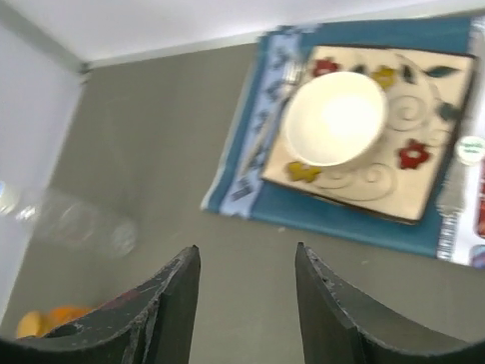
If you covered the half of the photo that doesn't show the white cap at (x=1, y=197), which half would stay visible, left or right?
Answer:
Left
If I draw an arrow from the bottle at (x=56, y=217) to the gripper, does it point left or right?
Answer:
Right
